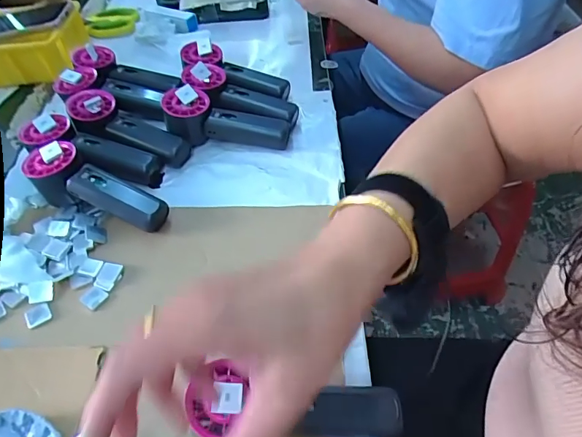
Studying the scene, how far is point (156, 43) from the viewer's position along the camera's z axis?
732 millimetres

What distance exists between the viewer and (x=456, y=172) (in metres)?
0.34

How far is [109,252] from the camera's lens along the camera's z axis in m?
0.46

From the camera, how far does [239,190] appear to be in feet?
1.65

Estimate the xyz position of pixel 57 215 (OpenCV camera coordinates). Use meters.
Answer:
(-0.261, -0.004, 0.489)

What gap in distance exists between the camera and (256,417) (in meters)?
0.20

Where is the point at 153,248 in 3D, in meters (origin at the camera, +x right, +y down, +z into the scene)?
(-0.144, 0.031, 0.459)

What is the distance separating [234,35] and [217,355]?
2.253ft

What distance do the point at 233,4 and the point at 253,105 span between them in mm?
330

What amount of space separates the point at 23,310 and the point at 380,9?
57.0 cm

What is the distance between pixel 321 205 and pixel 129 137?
9.85 inches

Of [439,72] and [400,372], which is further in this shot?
[439,72]

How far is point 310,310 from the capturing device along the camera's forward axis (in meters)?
0.22

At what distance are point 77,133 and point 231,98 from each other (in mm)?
189

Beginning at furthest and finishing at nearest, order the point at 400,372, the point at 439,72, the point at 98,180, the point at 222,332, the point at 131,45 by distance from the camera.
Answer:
the point at 131,45
the point at 439,72
the point at 98,180
the point at 400,372
the point at 222,332

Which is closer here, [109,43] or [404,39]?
[404,39]

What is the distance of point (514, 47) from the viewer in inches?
21.76

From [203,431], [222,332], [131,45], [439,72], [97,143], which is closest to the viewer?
[222,332]

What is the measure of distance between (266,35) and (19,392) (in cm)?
63.9

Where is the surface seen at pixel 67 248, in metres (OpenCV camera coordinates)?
(-0.231, 0.031, 0.451)

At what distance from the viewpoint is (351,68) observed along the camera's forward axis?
1009mm

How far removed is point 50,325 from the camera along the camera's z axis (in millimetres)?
401
